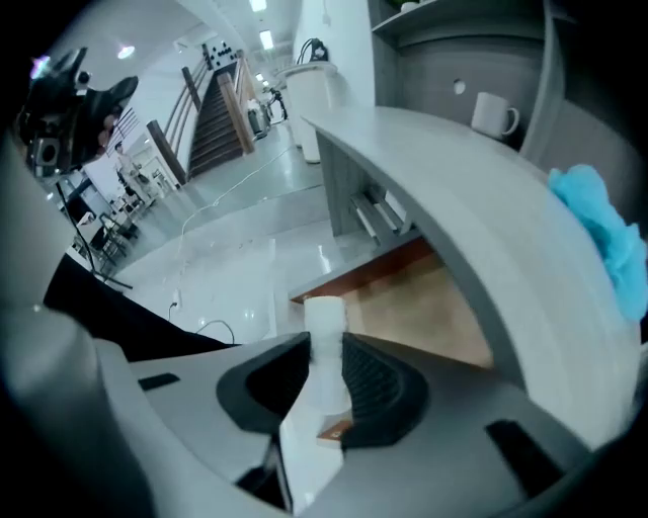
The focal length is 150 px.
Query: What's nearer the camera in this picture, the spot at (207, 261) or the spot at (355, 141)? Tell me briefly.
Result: The spot at (355, 141), by the look of it.
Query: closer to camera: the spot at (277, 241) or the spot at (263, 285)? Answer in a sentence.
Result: It's the spot at (263, 285).
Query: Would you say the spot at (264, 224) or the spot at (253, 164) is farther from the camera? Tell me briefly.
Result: The spot at (253, 164), I'd say.
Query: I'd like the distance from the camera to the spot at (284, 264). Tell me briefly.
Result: About 97.6 cm from the camera.
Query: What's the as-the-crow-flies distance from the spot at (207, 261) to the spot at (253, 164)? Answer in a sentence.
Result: It's about 123.3 cm.
